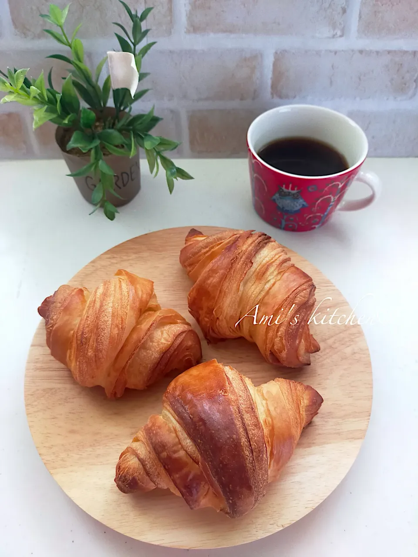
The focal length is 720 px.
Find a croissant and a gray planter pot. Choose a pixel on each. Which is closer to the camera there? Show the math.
Croissant: pixel (218, 438), depth ~ 40.7 cm
Gray planter pot: pixel (115, 162), depth ~ 52.6 cm
Comparison: 40.7 < 52.6
Closer: croissant
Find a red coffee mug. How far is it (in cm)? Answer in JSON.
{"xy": [306, 190], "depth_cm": 50.5}
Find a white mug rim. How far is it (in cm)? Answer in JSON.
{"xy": [314, 109], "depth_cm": 53.2}
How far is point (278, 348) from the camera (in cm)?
46.0
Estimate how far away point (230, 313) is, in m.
0.47
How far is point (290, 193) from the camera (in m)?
0.51
